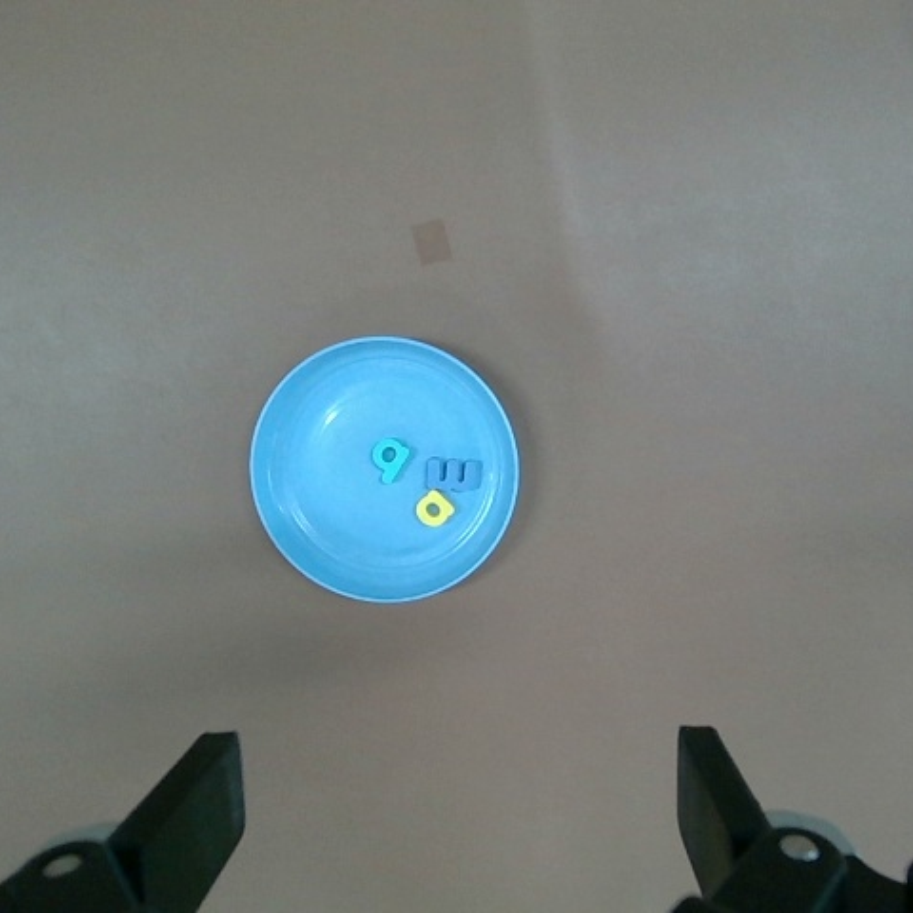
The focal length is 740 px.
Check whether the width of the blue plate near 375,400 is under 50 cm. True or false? True.
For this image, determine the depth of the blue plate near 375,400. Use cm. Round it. Its depth is about 55 cm.
